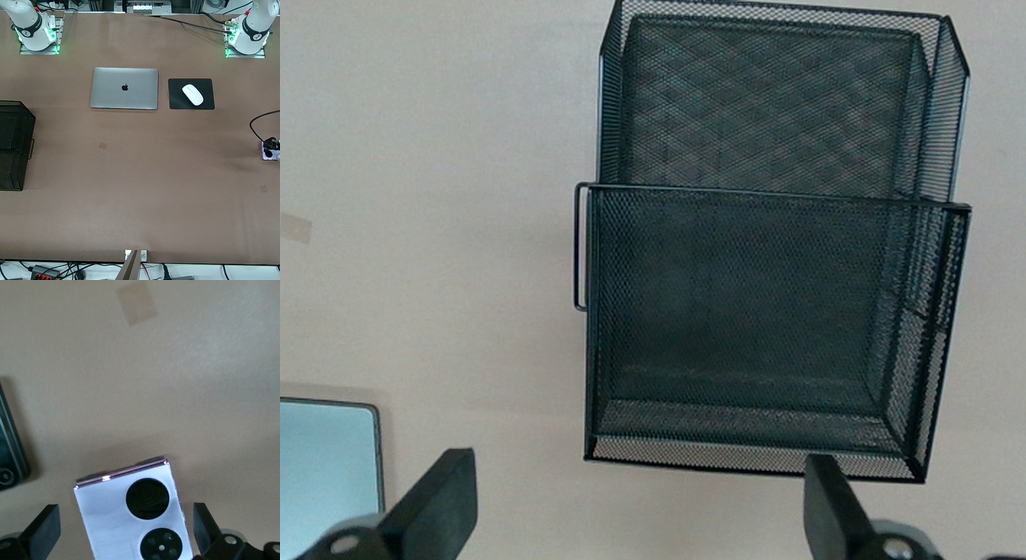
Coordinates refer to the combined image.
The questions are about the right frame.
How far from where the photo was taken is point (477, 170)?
20.34 inches

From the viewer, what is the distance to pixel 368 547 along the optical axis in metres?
0.110

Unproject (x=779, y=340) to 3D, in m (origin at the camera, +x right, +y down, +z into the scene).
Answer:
(0.121, 0.058, 0.530)

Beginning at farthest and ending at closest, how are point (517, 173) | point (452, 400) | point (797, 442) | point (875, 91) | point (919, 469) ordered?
1. point (452, 400)
2. point (517, 173)
3. point (875, 91)
4. point (797, 442)
5. point (919, 469)

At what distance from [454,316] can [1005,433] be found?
1.823 feet

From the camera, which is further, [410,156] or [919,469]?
[410,156]

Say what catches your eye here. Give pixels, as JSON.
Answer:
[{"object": "mesh tray", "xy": [765, 316]}]

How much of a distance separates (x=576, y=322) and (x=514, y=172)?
0.152 m

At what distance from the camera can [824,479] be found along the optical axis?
0.131m

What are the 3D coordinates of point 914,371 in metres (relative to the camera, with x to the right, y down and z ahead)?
(0.194, 0.068, 0.407)

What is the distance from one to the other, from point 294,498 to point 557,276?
376mm

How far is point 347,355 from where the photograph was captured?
57.3cm

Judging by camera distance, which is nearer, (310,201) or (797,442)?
(797,442)

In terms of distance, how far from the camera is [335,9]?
19.33 inches

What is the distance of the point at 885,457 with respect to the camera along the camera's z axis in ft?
1.362

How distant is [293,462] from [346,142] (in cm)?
33.7

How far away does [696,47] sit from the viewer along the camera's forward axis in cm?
47.1

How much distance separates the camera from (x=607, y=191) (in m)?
0.371
